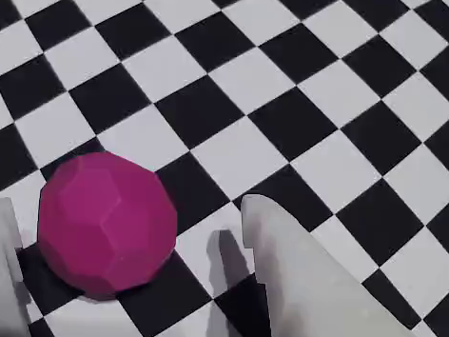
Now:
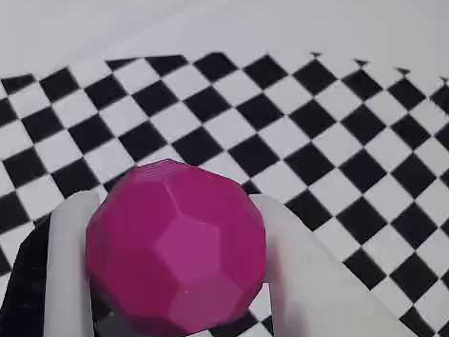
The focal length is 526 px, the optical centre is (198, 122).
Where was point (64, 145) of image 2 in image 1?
out of view
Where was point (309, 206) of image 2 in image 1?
[386, 207]
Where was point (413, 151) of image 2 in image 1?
out of view
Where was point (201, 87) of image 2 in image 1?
[204, 13]
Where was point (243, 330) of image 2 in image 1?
out of view
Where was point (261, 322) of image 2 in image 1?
out of view
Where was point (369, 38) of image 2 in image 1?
out of view
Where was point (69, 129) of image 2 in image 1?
out of view
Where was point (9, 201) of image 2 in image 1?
out of view
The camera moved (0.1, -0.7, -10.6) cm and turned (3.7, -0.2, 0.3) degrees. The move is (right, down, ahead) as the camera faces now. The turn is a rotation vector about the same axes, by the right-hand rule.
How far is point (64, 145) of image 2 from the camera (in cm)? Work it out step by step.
In image 1: out of view, so can't triangulate
Depth by eye ≈ 26.5 cm
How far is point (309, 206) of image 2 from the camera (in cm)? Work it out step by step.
In image 1: (386, 207)
Lens distortion: too large to triangulate
Depth by eye ≈ 24.1 cm
